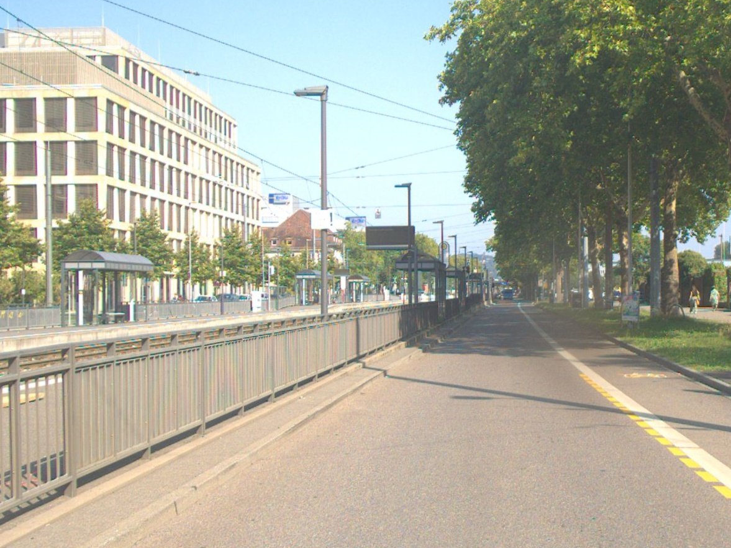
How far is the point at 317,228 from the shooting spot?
17.0 meters

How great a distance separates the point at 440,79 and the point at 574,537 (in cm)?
2802

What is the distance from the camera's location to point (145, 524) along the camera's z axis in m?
6.39

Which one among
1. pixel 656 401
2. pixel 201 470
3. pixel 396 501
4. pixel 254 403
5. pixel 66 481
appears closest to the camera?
pixel 66 481

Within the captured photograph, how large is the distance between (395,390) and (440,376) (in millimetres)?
3291

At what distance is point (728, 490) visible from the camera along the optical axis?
26.4 ft

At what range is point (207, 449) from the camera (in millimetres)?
9142

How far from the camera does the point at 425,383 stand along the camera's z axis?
57.9ft

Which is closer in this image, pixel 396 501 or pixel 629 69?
pixel 396 501

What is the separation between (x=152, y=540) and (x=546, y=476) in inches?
150

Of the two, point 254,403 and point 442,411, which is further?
point 442,411

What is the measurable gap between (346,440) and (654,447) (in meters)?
3.29

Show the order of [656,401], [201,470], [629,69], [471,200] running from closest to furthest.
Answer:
[201,470] < [656,401] < [629,69] < [471,200]

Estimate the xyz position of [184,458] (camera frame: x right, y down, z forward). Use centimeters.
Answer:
(-152, 149, 863)

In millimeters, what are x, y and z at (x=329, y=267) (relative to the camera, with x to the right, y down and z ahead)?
(-604, -111, 17070)

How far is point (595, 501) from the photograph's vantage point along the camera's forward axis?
763 cm

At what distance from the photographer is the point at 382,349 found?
906 inches

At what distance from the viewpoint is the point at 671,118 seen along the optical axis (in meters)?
37.1

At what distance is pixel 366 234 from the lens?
34.3 m

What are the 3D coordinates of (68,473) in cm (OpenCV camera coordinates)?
(-196, 126, 683)

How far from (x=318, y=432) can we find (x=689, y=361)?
39.8ft

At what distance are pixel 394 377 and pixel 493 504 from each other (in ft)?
39.2

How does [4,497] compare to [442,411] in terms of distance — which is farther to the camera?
[442,411]
